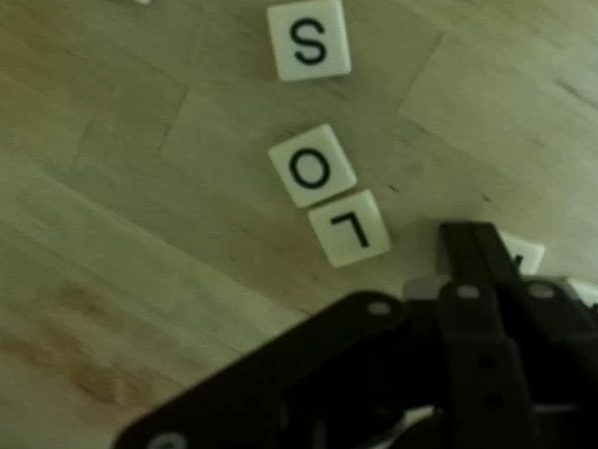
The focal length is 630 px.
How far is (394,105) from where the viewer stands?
0.530ft

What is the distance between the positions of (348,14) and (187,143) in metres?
0.058

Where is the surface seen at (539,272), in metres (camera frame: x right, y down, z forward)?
(0.067, 0.013, 0.172)

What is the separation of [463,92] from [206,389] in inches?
3.89

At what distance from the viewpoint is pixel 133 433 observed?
0.091 m

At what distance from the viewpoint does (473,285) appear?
12.7cm

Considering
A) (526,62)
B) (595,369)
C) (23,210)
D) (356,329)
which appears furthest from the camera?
(23,210)

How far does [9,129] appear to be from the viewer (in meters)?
0.189

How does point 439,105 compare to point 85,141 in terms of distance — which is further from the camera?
point 85,141

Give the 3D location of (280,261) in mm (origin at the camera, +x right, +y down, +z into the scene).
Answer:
(-5, 11, 188)

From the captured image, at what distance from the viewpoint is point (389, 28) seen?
154 mm

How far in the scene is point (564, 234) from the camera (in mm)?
166

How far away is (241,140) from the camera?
6.89 inches

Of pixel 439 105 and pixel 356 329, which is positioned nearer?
pixel 356 329

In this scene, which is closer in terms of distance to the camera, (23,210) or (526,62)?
(526,62)

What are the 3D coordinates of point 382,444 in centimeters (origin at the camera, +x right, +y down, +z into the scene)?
(1.6, 4.2, 12.1)

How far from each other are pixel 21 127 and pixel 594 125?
158mm

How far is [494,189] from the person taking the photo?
6.49 inches

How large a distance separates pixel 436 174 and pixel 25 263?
13.2cm

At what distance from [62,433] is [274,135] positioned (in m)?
0.140

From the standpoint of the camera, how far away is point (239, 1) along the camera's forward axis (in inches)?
6.27

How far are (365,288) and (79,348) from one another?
0.328 ft

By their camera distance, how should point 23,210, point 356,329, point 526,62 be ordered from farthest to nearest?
point 23,210 → point 526,62 → point 356,329
